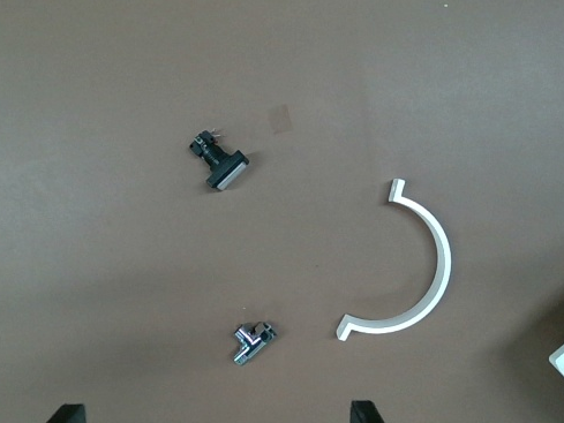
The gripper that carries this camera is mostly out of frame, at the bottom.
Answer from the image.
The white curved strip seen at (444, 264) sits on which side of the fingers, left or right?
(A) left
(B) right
(B)

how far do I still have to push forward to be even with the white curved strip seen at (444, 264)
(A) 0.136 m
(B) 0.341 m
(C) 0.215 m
(B)

